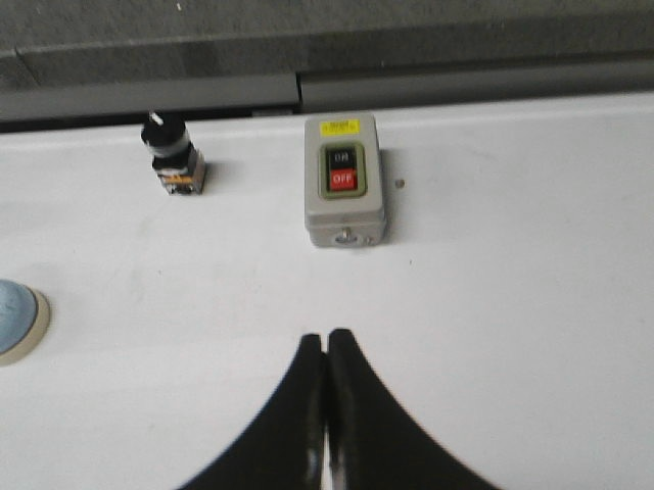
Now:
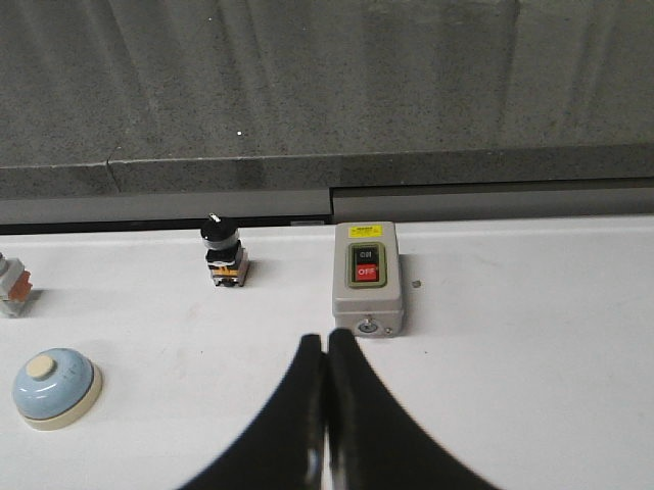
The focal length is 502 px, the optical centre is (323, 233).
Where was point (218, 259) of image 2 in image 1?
[167, 166]
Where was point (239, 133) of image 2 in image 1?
[179, 6]
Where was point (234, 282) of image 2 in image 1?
[190, 190]
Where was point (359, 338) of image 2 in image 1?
[336, 250]
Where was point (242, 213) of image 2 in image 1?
[192, 104]
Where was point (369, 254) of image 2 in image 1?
[345, 157]
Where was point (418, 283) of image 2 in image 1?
[401, 182]
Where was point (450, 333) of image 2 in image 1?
[436, 240]
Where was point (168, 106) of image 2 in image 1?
out of view
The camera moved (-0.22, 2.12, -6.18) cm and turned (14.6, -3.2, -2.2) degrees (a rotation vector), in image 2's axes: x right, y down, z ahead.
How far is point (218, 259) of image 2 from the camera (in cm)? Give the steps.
In image 1: (167, 166)
Lens distortion: small
Without the rotation = (167, 166) rotated by (-14.6, 3.2, 2.2) degrees = (198, 289)
Shift in y = 289 − 259 = 30 px
Pixels from centre = 289 − 233 = 56 px
Depth = (focal length × move down − pixels from centre × move ahead) ÷ shift = (502 × 2.12 − 56 × (-6.18)) ÷ 30 = (1064.24 − (-346.08)) ÷ 30 = 1410.32 ÷ 30 = 47.0 cm
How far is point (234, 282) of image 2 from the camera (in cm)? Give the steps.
In image 1: (190, 190)
Lens distortion: small
Without the rotation = (190, 190) rotated by (-14.6, 3.2, 2.2) degrees = (218, 314)
Shift in y = 314 − 282 = 32 px
Pixels from centre = 314 − 233 = 81 px
Depth = (focal length × move down − pixels from centre × move ahead) ÷ shift = (502 × 2.12 − 81 × (-6.18)) ÷ 32 = (1064.24 − (-500.58)) ÷ 32 = 1564.82 ÷ 32 = 48.9 cm
